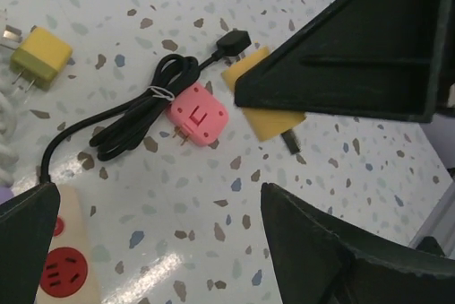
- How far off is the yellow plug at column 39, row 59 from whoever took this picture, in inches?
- Roughly 12.4 inches from the viewpoint.
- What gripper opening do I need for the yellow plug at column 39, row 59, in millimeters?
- About 40 millimeters across.
